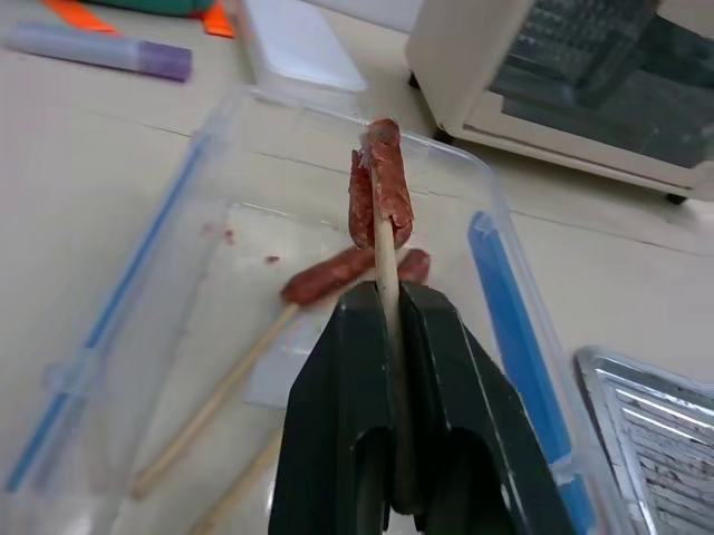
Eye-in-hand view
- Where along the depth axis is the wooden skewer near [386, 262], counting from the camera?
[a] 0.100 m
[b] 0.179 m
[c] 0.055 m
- a
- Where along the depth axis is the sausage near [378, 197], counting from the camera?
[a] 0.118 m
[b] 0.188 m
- a
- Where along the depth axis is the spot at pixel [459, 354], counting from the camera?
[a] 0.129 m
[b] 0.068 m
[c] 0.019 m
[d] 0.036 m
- b
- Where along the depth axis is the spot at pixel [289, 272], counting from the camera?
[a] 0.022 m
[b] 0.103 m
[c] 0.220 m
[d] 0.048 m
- c
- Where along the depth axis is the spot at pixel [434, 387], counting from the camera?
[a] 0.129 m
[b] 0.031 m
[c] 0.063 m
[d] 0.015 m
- c
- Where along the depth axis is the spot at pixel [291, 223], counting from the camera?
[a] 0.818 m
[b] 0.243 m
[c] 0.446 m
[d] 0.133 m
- b
